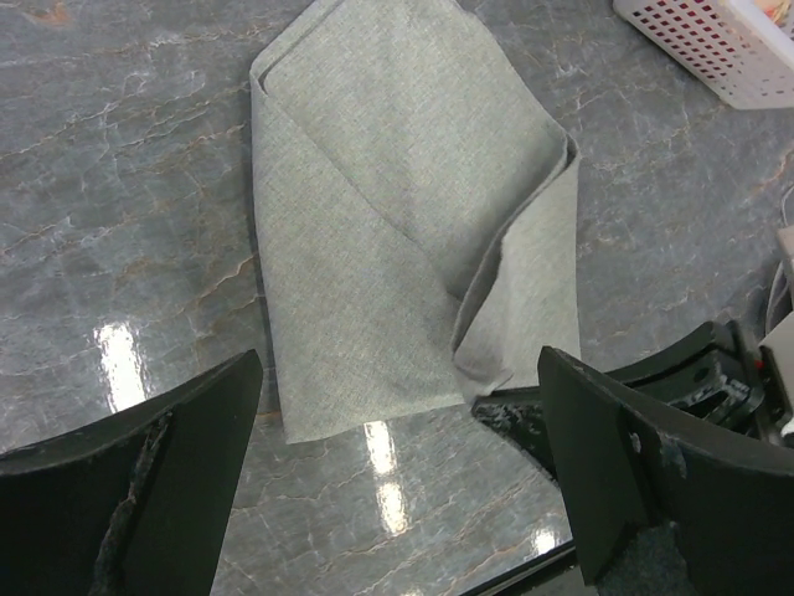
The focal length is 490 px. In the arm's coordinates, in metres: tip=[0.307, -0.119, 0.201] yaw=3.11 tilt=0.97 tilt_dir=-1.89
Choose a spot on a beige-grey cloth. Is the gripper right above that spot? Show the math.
Beige-grey cloth: at (414, 176)
Spot straight below the gripper: (300, 339)
Error right in the image ≈ 0.085 m
Error up in the image ≈ 0.116 m
Image right, in the arm's axes = (cos(yaw), sin(yaw)) = (cos(3.11), sin(3.11)) = (-1.000, 0.032)
Image up, in the arm's axes = (-sin(yaw), cos(yaw)) = (-0.032, -1.000)
Move = error right × image right + error up × image up = 0.085 × (-1.000, 0.032) + 0.116 × (-0.032, -1.000) = (-0.089, -0.113) m
Goal = tip + move = (0.307, -0.119) + (-0.089, -0.113) = (0.218, -0.232) m
Distance to move = √((-0.089)² + (-0.113)²) = 0.144 m
Lined up (within 0.02 m)? 0.144 ≥ 0.02, so no
